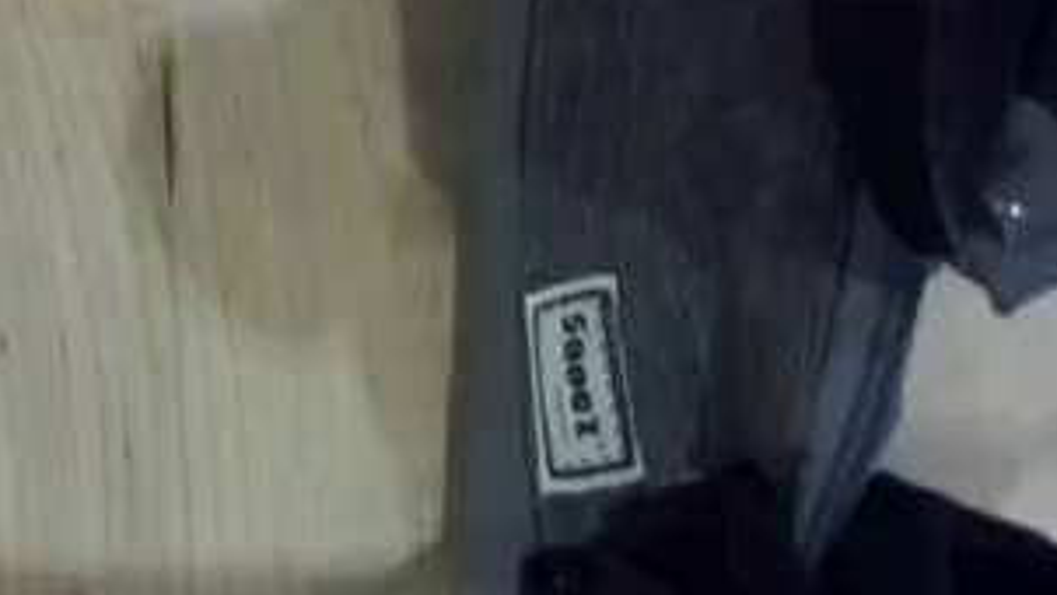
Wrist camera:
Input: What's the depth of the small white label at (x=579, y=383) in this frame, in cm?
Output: 20.9 centimeters
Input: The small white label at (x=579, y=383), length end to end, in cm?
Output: 3.5 centimeters
